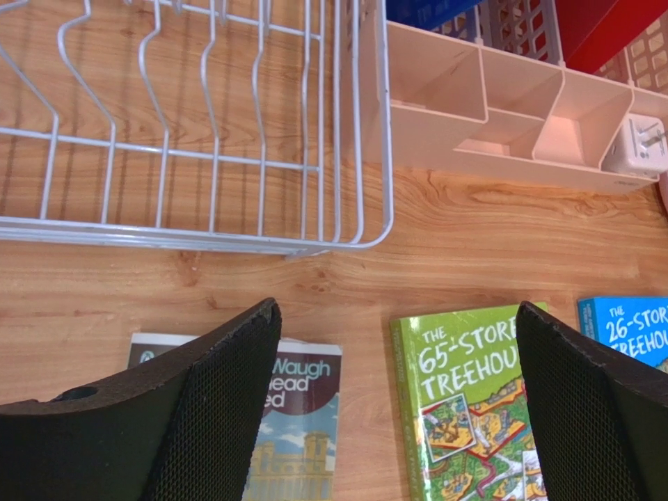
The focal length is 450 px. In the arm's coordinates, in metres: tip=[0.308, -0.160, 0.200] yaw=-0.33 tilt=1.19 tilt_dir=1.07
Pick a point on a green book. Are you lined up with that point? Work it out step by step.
Green book: at (472, 458)
Where the gripper would land if it went straight down: (298, 347)
Offset right in the image ≈ 0.131 m
Offset up in the image ≈ -0.074 m
Image right, in the arm's axes = (cos(yaw), sin(yaw)) = (cos(-0.33), sin(-0.33)) = (0.946, -0.324)
Image up, in the arm's axes = (-sin(yaw), cos(yaw)) = (0.324, 0.946)
Move = offset right * image right + offset up * image up = 0.131 * (0.946, -0.324) + (-0.074) * (0.324, 0.946) = (0.100, -0.112) m
Goal = tip + move = (0.308, -0.160) + (0.100, -0.112) = (0.408, -0.272) m
Length of the move = sqrt(0.100^2 + (-0.112)^2) = 0.150 m
Lined up (within 0.02 m)? 0.150 >= 0.02, so no
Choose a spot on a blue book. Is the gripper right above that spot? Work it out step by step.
Blue book: at (645, 325)
Where the gripper would land if it went straight down: (298, 347)
Offset right in the image ≈ 0.327 m
Offset up in the image ≈ 0.033 m
Image right, in the arm's axes = (cos(yaw), sin(yaw)) = (cos(-0.33), sin(-0.33)) = (0.946, -0.324)
Image up, in the arm's axes = (-sin(yaw), cos(yaw)) = (0.324, 0.946)
Move = offset right * image right + offset up * image up = 0.327 * (0.946, -0.324) + 0.033 * (0.324, 0.946) = (0.320, -0.075) m
Goal = tip + move = (0.308, -0.160) + (0.320, -0.075) = (0.628, -0.235) m
Length of the move = sqrt(0.320^2 + (-0.075)^2) = 0.329 m
Lined up (within 0.02 m)? 0.329 >= 0.02, so no
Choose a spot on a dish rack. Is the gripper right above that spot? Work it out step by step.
Dish rack: at (156, 126)
Where the gripper would land if it went straight down: (298, 347)
Offset right in the image ≈ -0.106 m
Offset up in the image ≈ 0.146 m
Image right, in the arm's axes = (cos(yaw), sin(yaw)) = (cos(-0.33), sin(-0.33)) = (0.946, -0.324)
Image up, in the arm's axes = (-sin(yaw), cos(yaw)) = (0.324, 0.946)
Move = offset right * image right + offset up * image up = -0.106 * (0.946, -0.324) + 0.146 * (0.324, 0.946) = (-0.053, 0.172) m
Goal = tip + move = (0.308, -0.160) + (-0.053, 0.172) = (0.255, 0.012) m
Length of the move = sqrt((-0.053)^2 + 0.172^2) = 0.180 m
Lined up (within 0.02 m)? 0.180 >= 0.02, so no
